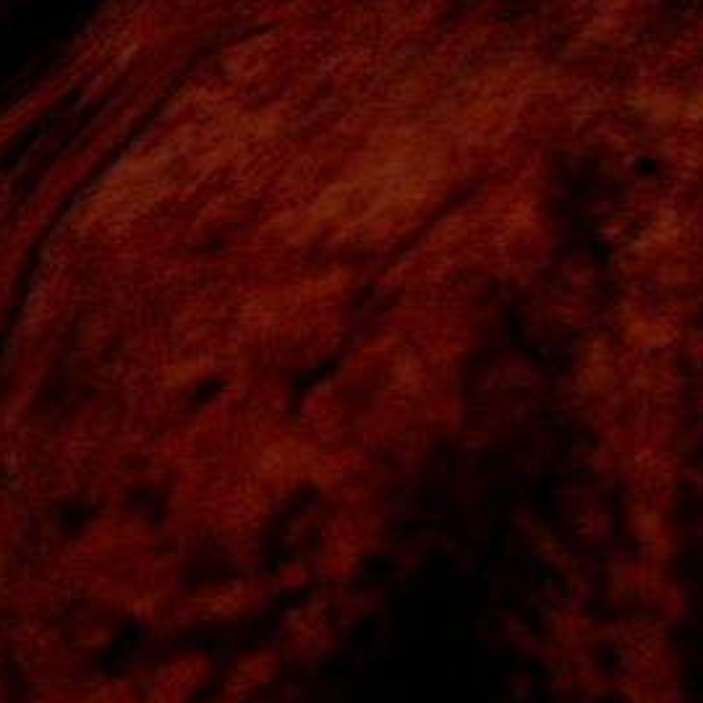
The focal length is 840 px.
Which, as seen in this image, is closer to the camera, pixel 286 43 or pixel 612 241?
pixel 612 241

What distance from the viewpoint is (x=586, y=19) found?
2.32 metres

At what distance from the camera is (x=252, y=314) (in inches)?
78.0

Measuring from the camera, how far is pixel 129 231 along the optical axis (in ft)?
7.25

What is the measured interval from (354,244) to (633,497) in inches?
31.1

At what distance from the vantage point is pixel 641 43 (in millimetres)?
2230

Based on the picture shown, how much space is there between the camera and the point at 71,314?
2.18m

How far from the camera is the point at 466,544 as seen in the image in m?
1.86

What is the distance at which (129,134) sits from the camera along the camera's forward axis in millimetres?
2521

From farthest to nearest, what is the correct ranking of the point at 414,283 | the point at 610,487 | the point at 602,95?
the point at 602,95 > the point at 414,283 > the point at 610,487

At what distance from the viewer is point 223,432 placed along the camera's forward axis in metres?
1.91

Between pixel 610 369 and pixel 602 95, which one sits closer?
pixel 610 369

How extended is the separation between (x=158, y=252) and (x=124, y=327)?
0.21m

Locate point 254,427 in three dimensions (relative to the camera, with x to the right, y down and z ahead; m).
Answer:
(-0.22, 0.16, 1.89)

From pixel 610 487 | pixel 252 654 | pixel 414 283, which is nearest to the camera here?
pixel 610 487

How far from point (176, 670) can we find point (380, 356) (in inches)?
28.9

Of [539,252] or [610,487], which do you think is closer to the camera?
[610,487]

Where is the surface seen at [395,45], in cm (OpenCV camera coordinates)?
(13, -91, 240)

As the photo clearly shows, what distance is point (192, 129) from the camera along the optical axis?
2418 mm

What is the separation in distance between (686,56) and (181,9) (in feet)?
5.74

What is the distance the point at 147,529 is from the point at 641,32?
179 centimetres

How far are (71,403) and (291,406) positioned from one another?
1.97ft

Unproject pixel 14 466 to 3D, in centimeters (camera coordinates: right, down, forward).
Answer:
(-84, 28, 207)
